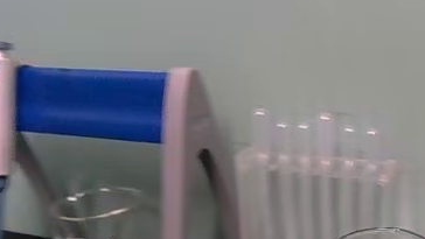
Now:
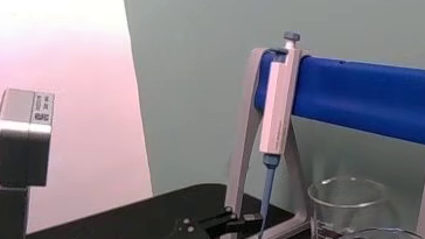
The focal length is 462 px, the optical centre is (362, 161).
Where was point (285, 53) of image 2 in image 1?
out of view
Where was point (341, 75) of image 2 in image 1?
[65, 83]
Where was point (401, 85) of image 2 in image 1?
[127, 89]
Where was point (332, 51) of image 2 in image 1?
[64, 60]
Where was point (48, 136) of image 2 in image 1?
out of view
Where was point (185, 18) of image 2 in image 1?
out of view
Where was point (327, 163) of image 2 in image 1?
[81, 179]
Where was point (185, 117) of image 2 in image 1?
out of view
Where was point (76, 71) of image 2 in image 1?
out of view
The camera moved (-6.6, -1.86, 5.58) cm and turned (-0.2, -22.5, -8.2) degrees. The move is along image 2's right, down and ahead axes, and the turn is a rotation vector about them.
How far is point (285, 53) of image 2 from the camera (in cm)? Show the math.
In image 1: out of view, so can't triangulate
Depth ≈ 50.0 cm
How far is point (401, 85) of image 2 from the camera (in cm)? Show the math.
In image 1: (127, 89)
Lens distortion: small
Corrected for the turn = (127, 89) rotated by (0.2, 22.5, 8.2) degrees = (336, 78)
Parallax in x = 336 − 401 = -65 px
Pixels from centre = 336 − 362 = -26 px
Depth = (focal length × move right − pixels from centre × move ahead) / parallax = (462 × (-6.6) − (-26) × 5.58) / (-65) = (-3049.2 − (-145.08)) / (-65) = -2904.12 / (-65) = 44.7 cm
